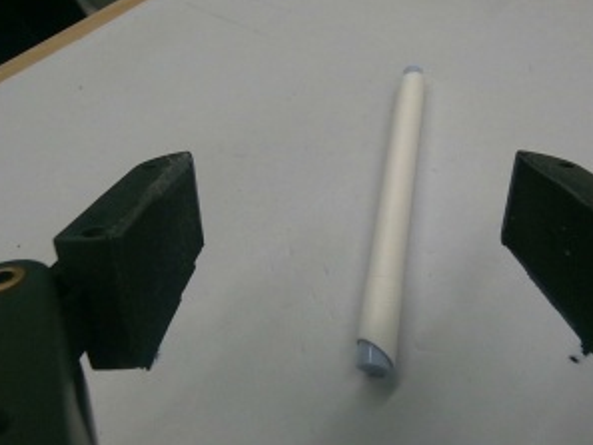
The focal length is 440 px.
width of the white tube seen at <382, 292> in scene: 1.2 cm.
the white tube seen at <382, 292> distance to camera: 14.6 cm.
